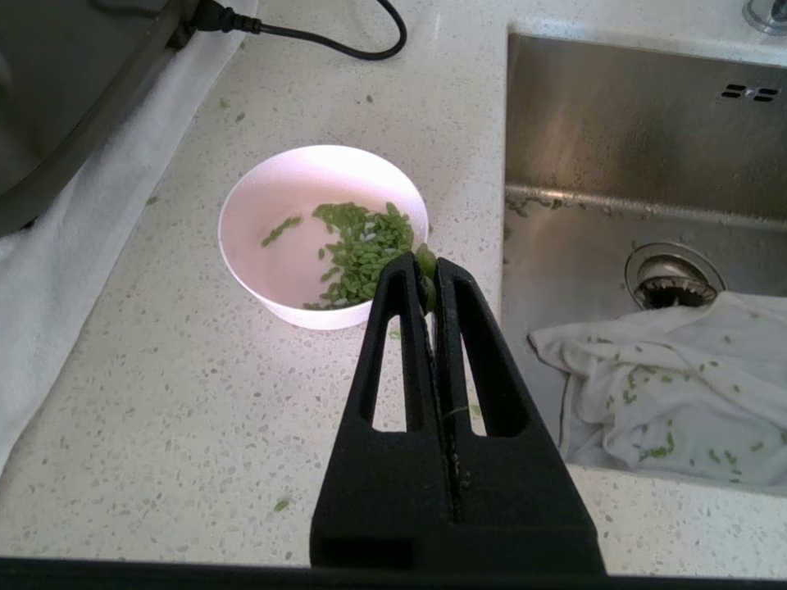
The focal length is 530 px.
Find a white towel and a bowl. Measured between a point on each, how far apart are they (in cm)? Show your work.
White towel: at (730, 392), depth ≈ 48.0 cm
Bowl: at (314, 174), depth ≈ 33.4 cm
Gap across the image ≈ 39.8 cm
Depth gap = 48.0 - 33.4 = 14.6 cm
Distance = √(gap across the image² + depth gap²) = √(39.8² + 14.6²) = 42.4 cm
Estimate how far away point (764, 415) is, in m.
0.473
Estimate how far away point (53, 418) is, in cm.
28.2
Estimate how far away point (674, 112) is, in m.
0.530
